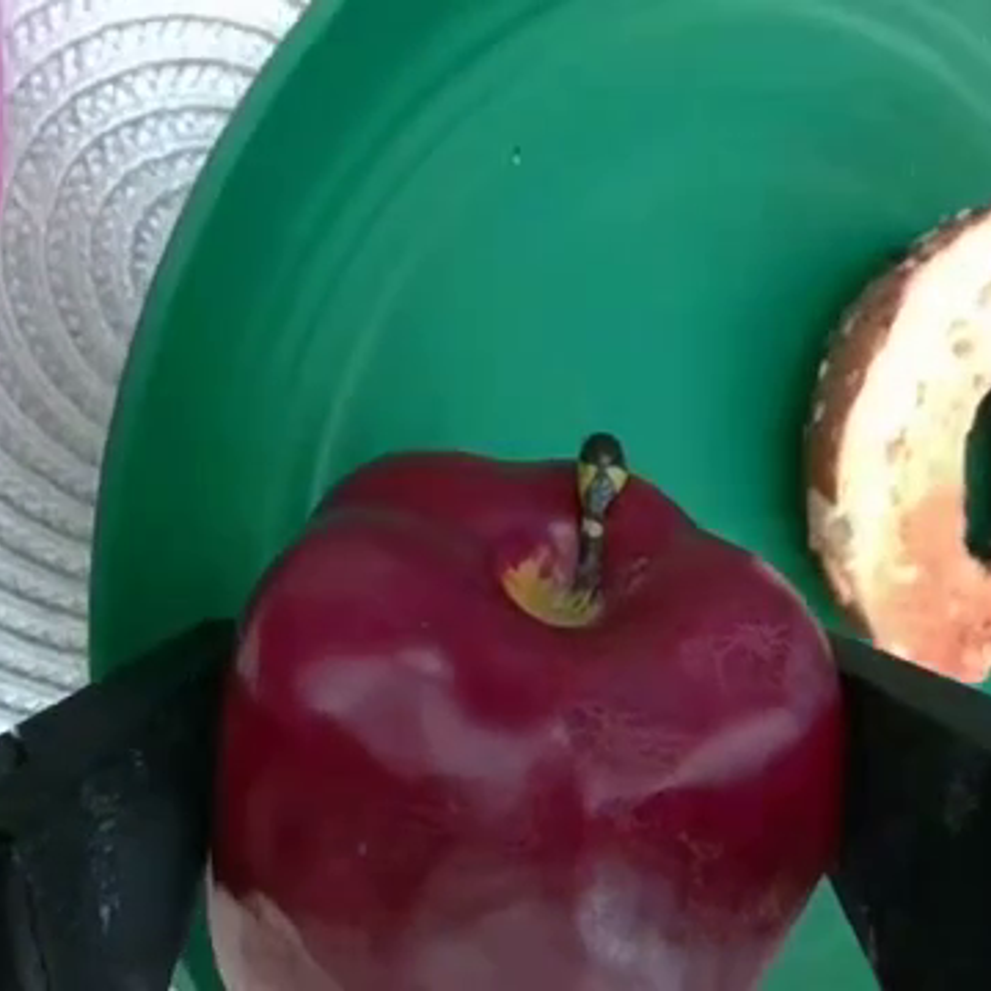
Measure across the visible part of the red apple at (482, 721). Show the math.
True size: about 5.8 cm
Opposite edges: (224, 721), (840, 721)
Size in pixels = 840 - 224 = 616 px
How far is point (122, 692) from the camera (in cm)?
8.3
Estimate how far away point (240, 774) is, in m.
0.08
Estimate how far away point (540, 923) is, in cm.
7.3
